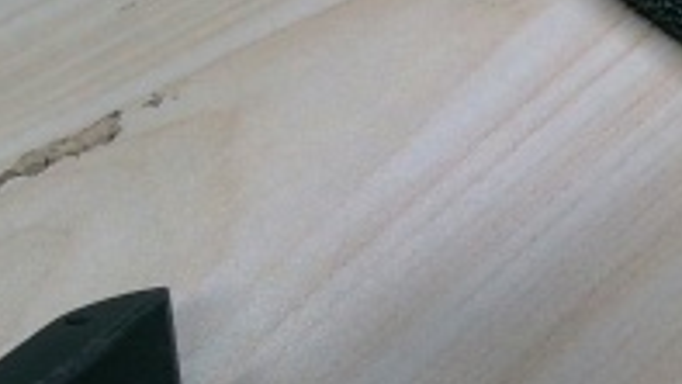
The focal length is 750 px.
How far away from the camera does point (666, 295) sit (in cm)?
9.9

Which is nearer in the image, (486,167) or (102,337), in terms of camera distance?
(102,337)

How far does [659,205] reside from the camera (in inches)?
4.21

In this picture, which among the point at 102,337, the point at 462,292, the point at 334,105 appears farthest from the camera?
the point at 334,105

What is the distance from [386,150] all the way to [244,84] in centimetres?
2.8

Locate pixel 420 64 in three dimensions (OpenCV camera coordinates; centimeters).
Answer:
(1.4, -2.1, 12.9)

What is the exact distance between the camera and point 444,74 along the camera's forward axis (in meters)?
0.127

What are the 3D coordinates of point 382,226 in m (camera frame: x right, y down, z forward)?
(0.006, 0.005, 0.113)

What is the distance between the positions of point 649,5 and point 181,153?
81mm

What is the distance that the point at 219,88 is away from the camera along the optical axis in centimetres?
13.2

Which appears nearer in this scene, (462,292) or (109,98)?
(462,292)

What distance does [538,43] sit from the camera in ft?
0.417

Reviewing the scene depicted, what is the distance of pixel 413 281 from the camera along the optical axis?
0.107 meters

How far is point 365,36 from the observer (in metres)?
0.134

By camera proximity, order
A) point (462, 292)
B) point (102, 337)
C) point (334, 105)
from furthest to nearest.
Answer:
point (334, 105) > point (462, 292) > point (102, 337)

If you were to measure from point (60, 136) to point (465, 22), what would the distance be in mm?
69

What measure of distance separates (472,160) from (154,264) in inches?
1.95

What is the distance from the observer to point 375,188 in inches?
4.59

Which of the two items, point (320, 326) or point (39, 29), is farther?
point (39, 29)

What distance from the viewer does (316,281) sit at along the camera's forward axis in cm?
11.0

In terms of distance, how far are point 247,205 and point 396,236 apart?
2.3 centimetres

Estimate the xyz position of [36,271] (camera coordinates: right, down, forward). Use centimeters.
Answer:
(-4.3, 1.2, 11.8)

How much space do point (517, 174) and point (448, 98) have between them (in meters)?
0.018
